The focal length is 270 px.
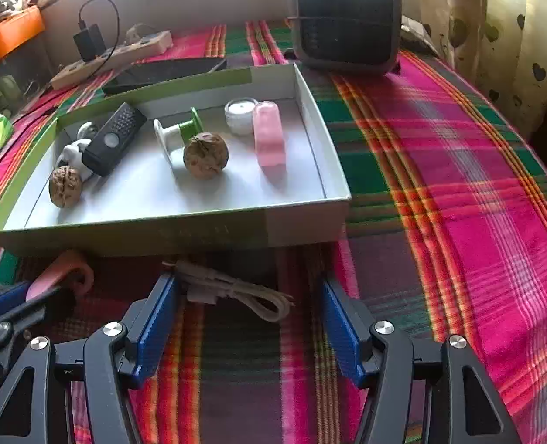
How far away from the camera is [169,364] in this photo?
0.107 m

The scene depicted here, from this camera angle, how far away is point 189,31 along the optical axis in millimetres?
425

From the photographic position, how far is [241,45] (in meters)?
0.331

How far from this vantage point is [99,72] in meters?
0.345

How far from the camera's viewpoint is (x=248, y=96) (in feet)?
0.693

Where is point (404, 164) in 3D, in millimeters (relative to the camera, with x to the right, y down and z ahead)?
(93, -39, 172)

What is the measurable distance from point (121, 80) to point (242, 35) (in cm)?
21.7

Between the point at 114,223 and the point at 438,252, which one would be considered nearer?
the point at 114,223

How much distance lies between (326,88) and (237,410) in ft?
0.860

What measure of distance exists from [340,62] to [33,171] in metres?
0.317

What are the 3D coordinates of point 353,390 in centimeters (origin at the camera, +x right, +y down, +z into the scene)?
(3.7, 7.4, 9.8)

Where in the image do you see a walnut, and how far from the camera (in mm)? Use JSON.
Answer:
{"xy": [206, 155], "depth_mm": 149}

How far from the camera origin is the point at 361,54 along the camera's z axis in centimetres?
22.3

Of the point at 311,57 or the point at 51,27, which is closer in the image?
the point at 311,57

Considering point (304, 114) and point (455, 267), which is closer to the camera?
point (455, 267)

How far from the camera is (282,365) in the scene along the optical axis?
0.351ft

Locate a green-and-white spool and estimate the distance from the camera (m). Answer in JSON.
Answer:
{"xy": [178, 133], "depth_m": 0.163}

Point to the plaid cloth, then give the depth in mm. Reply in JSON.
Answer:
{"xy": [466, 221], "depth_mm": 142}

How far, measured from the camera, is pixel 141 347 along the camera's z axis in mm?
68

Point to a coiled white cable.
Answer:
(243, 293)

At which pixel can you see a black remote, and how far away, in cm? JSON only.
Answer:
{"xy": [114, 138], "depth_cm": 17.6}

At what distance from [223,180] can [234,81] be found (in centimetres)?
9.5
